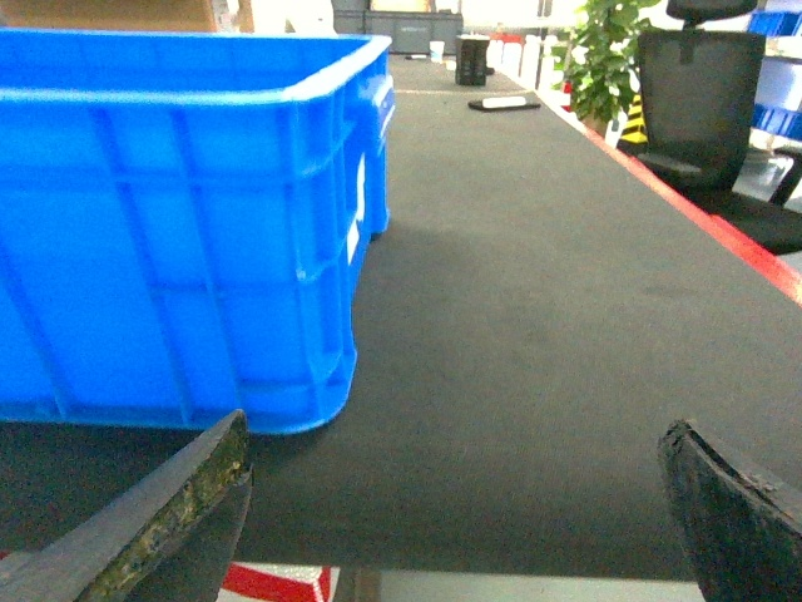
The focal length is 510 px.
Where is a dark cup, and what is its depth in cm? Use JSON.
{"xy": [473, 60], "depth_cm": 148.5}
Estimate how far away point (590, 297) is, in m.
0.406
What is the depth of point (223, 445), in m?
0.086
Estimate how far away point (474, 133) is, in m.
0.957
